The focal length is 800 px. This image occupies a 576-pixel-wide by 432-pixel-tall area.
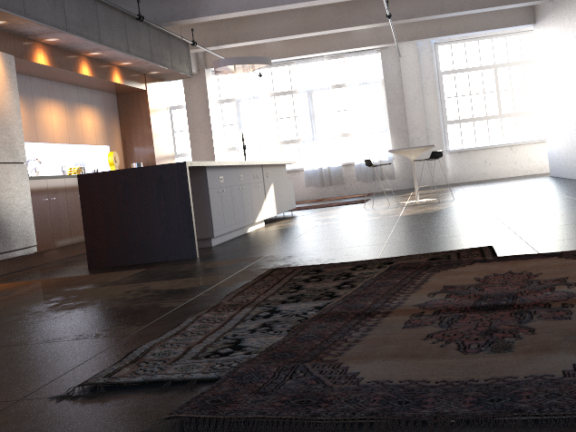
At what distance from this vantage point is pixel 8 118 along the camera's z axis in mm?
8993

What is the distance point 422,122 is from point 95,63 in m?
11.1

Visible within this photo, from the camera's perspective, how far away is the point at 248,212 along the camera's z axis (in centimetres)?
1088

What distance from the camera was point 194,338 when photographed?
11.9 feet

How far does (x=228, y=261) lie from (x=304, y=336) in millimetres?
3964

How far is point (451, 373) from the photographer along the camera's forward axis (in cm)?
249

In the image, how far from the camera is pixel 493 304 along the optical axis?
3.47m

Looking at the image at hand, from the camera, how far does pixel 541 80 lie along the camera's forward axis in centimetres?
1779

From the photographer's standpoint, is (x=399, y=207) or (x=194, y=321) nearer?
(x=194, y=321)

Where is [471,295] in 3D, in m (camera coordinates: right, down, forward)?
(0.88, 0.38, 3.82)

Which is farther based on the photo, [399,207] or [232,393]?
[399,207]

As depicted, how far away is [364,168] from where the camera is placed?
21133 millimetres

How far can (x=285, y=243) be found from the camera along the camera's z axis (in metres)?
8.43

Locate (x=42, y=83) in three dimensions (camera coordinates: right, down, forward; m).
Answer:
(-3.39, -1.84, 11.19)

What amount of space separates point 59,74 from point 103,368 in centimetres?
843

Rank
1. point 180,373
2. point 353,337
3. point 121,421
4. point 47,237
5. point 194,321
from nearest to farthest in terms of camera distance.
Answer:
point 121,421, point 180,373, point 353,337, point 194,321, point 47,237

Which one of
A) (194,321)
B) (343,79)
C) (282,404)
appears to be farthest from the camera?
(343,79)

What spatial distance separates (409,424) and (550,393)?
393mm

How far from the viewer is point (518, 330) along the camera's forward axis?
116 inches

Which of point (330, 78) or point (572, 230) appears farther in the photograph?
point (330, 78)

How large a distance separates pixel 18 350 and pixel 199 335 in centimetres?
97

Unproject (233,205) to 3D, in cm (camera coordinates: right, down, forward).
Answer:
(-68, -13, 1014)

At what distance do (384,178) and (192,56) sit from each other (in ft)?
19.6
